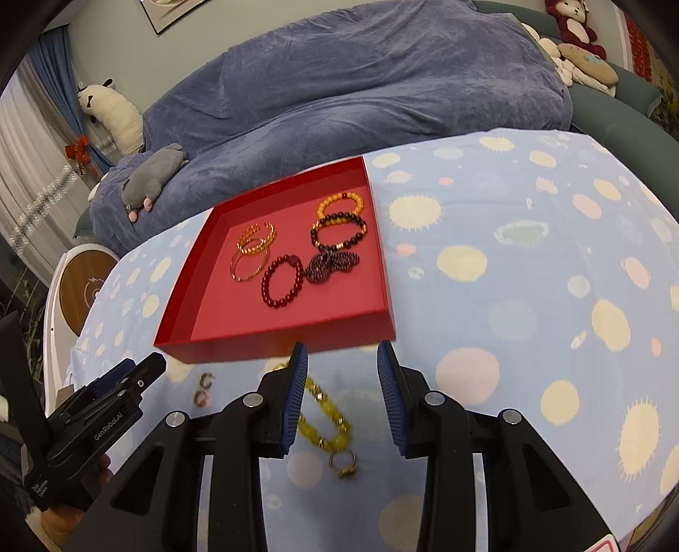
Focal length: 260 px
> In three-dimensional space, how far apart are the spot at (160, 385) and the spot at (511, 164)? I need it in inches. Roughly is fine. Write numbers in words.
Twenty-two inches.
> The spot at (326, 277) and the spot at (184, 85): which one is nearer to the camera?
The spot at (326, 277).
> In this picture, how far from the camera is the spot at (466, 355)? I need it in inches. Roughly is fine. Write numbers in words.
Seven inches.
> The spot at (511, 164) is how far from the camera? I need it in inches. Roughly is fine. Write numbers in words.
Twelve inches.
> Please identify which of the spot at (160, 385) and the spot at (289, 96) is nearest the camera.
The spot at (160, 385).
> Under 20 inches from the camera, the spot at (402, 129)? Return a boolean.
False
